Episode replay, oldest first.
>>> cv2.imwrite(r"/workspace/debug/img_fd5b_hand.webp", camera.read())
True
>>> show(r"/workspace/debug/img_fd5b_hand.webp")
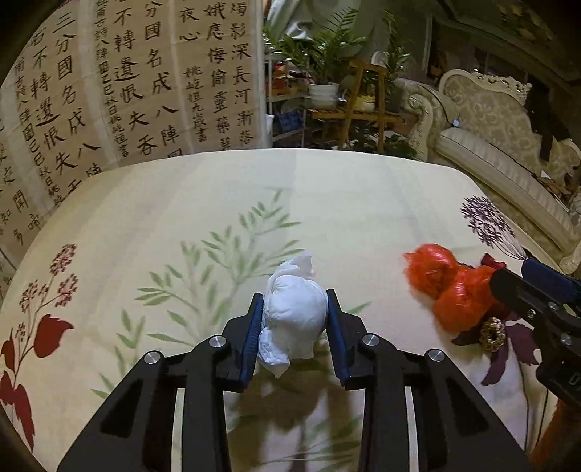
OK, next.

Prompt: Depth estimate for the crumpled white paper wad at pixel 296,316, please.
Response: ~8.9 centimeters

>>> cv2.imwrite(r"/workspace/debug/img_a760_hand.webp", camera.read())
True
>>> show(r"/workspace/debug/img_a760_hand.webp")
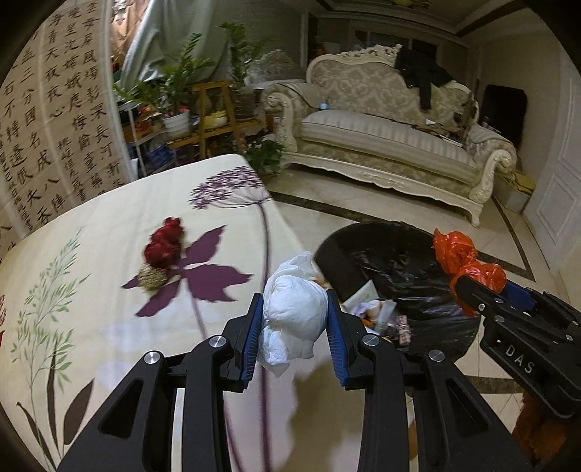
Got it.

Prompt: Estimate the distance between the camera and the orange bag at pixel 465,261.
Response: ~14.0 centimeters

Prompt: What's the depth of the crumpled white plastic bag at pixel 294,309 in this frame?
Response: ~9.0 centimeters

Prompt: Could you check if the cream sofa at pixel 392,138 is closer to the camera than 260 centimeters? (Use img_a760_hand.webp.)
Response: yes

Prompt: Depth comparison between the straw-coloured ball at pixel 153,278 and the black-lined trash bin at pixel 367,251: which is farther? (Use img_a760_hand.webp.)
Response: the black-lined trash bin

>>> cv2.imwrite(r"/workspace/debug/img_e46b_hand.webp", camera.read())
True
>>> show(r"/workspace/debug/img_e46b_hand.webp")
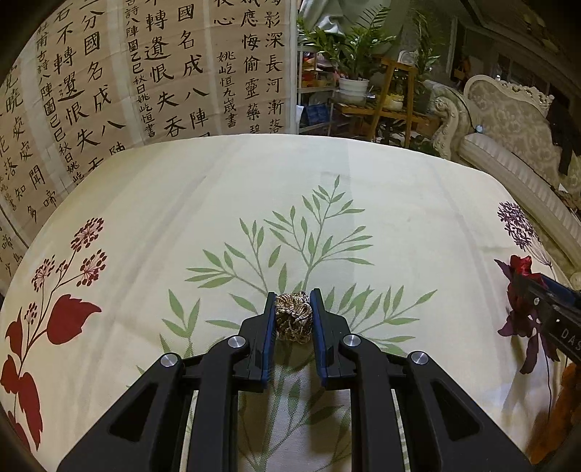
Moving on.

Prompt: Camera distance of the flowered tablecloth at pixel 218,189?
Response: ~21.4 centimeters

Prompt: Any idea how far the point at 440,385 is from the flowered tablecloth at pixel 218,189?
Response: ~22.9 centimeters

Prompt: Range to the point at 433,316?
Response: ~12.6 centimeters

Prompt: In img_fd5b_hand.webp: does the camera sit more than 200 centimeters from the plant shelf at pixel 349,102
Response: no

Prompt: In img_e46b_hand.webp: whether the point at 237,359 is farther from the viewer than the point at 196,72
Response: no

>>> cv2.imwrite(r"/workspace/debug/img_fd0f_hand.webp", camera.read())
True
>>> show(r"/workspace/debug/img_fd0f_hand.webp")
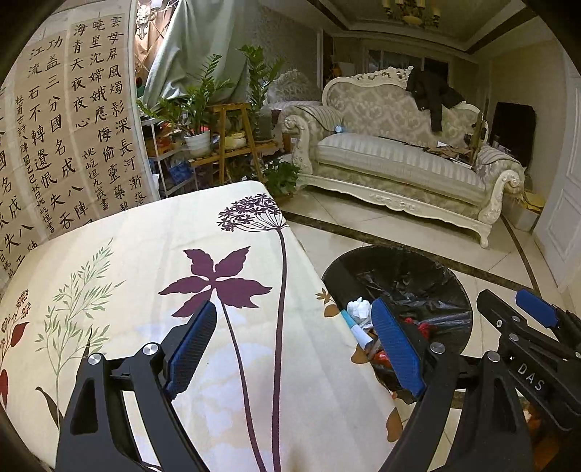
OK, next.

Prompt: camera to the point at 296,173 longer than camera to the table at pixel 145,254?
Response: yes

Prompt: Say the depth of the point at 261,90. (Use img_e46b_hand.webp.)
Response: ~70.8 centimeters

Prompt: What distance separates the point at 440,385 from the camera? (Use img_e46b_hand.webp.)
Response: ~4.9 centimeters

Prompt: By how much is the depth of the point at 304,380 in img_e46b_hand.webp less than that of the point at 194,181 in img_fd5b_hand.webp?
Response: 15.2 centimeters

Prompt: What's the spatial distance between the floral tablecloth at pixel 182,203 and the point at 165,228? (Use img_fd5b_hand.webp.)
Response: ~4.1 centimeters

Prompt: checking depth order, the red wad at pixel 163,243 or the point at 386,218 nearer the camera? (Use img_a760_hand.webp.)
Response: the red wad at pixel 163,243

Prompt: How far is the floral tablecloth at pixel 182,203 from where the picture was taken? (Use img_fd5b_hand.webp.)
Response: ~22.5 centimeters

